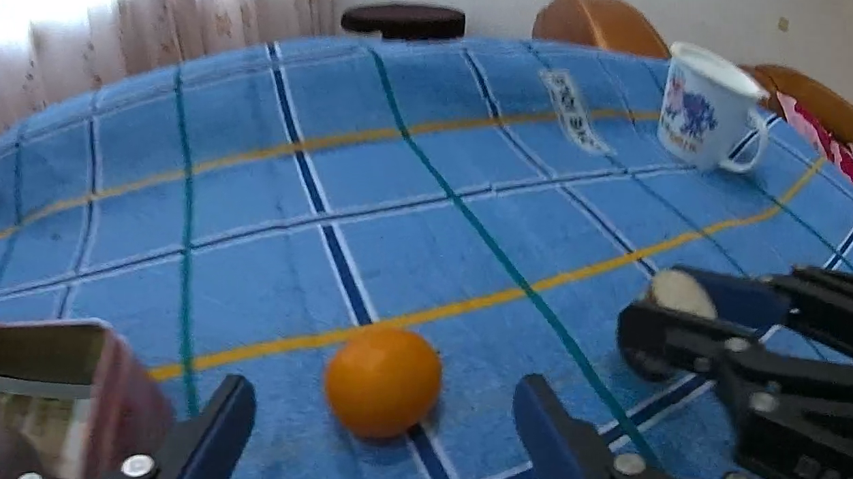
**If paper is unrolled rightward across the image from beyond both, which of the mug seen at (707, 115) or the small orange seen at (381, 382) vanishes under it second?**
the mug

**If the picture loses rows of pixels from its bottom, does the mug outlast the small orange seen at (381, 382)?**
yes

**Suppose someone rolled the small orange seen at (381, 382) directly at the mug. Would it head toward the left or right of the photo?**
right

